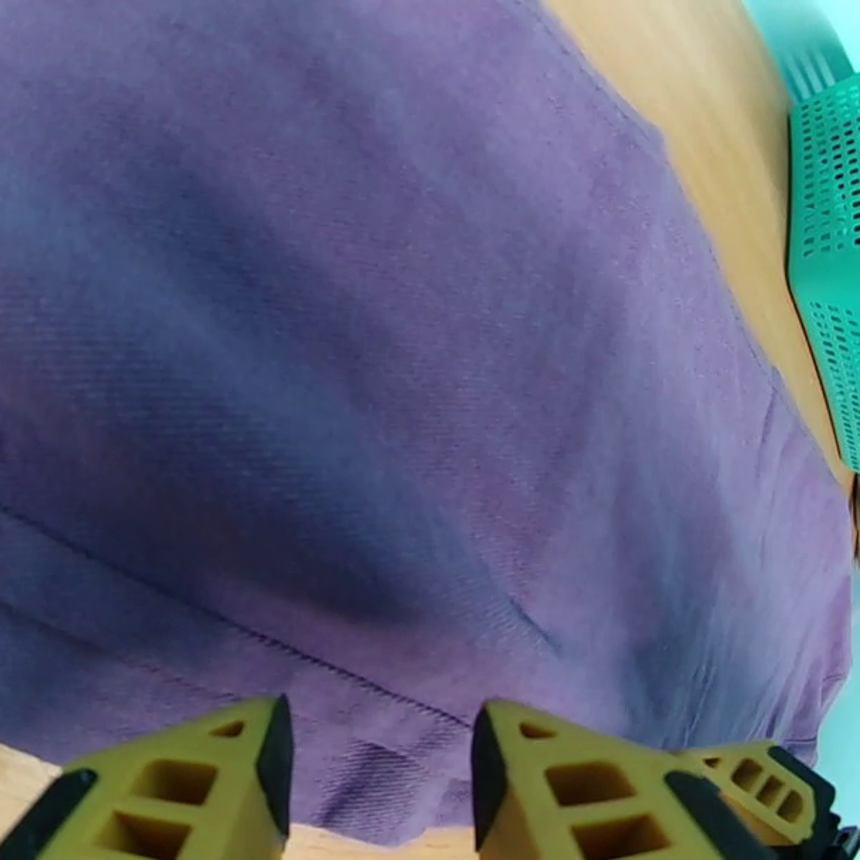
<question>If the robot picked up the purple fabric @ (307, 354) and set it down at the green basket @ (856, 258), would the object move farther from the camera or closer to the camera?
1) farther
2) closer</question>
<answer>1</answer>
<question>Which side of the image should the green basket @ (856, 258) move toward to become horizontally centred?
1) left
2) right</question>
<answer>1</answer>
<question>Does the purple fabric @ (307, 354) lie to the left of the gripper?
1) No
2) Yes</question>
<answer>2</answer>
